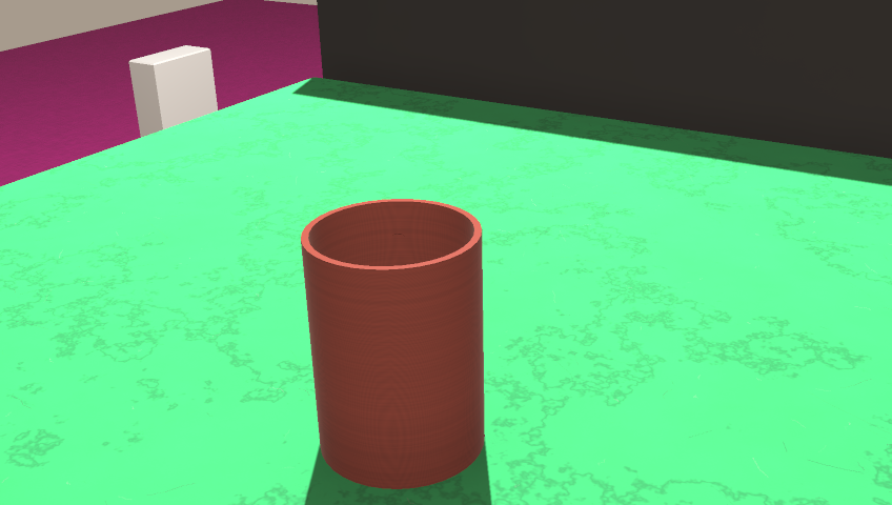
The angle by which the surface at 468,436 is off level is 90°.
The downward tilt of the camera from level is 24°.
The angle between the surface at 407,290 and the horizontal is 90°.
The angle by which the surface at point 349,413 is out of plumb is 0°.
